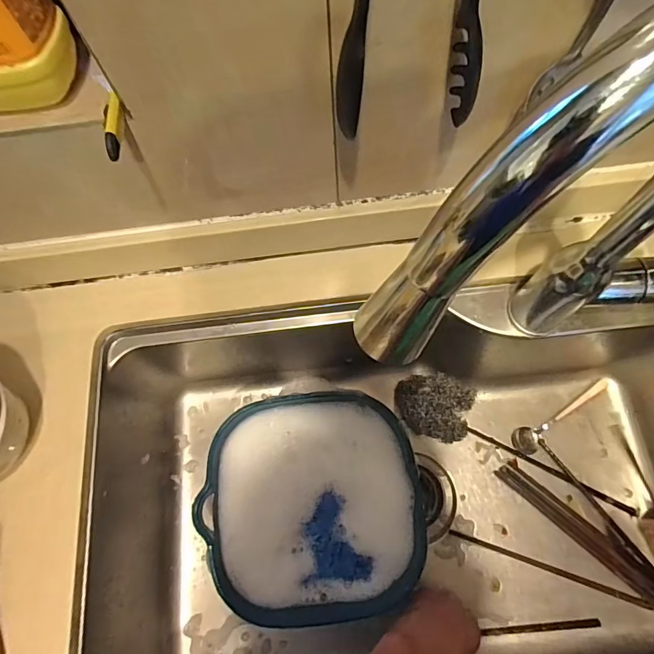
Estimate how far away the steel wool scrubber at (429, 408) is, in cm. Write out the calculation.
Edges: (393, 400), (475, 400)
Real span across the view ≈ 11.5 cm
Span in the image = 475 − 393 = 82 px
Focal length ≈ 440 px
Depth = focal length × real span ÷ span in the image = 440 × 11.5 ÷ 82 = 61.7 cm
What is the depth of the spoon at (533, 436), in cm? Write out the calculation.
Edges: (520, 453), (603, 378)
Real span across the view ≈ 15.5 cm
Span in the image = √((603 − 520)² + (453 − 378)²) = 112 px
Depth = focal length × real span ÷ span in the image = 440 × 15.5 ÷ 112 = 60.9 cm
